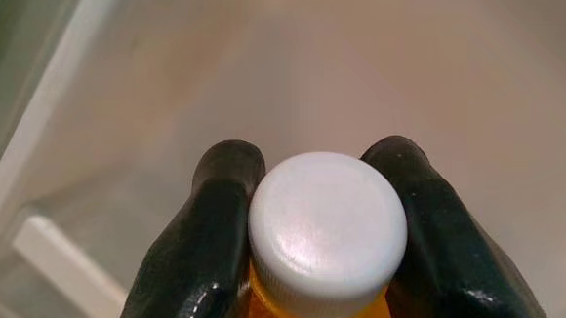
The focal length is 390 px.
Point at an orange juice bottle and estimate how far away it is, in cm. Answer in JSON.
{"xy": [329, 218], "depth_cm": 6.6}
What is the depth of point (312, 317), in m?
0.067
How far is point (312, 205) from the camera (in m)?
0.067
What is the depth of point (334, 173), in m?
0.071
